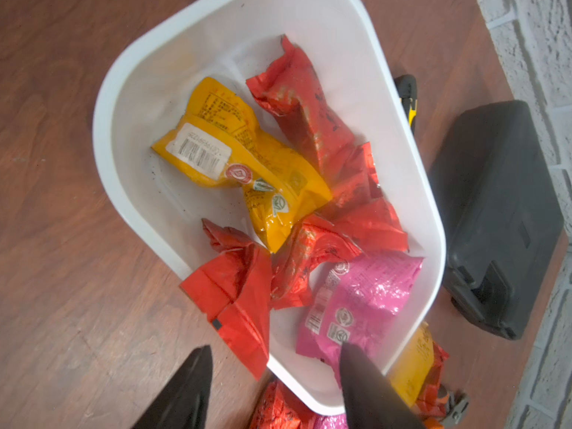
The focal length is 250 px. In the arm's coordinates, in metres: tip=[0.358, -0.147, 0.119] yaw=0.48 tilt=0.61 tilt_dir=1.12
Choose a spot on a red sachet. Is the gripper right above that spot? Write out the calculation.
Red sachet: at (236, 296)
Going straight down, the gripper lands at: (257, 327)
Offset right in the image ≈ -0.008 m
Offset up in the image ≈ 0.014 m
Image right, in the arm's axes = (cos(yaw), sin(yaw)) = (cos(0.48), sin(0.48)) = (0.887, 0.462)
Image up, in the arm's axes = (-sin(yaw), cos(yaw)) = (-0.462, 0.887)
Move = offset right × image right + offset up × image up = -0.008 × (0.887, 0.462) + 0.014 × (-0.462, 0.887) = (-0.014, 0.009) m
Target = tip + move = (0.358, -0.147) + (-0.014, 0.009) = (0.344, -0.138) m
Length of the move = √((-0.014)² + 0.009²) = 0.017 m
Lined up (within 0.02 m)? 0.017 < 0.02, so yes
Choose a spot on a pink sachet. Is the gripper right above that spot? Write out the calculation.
Pink sachet: at (355, 304)
Going straight down, the gripper lands at: (257, 327)
Offset right in the image ≈ 0.109 m
Offset up in the image ≈ -0.034 m (as if seen from straight overhead; perspective puts the point's pixel above the landing spot)
Image right, in the arm's axes = (cos(yaw), sin(yaw)) = (cos(0.48), sin(0.48)) = (0.887, 0.462)
Image up, in the arm's axes = (-sin(yaw), cos(yaw)) = (-0.462, 0.887)
Move = offset right × image right + offset up × image up = 0.109 × (0.887, 0.462) + (-0.034) × (-0.462, 0.887) = (0.112, 0.020) m
Target = tip + move = (0.358, -0.147) + (0.112, 0.020) = (0.470, -0.127) m
Length of the move = √(0.112² + 0.020²) = 0.114 m
Lined up (within 0.02 m)? 0.114 ≥ 0.02, so no
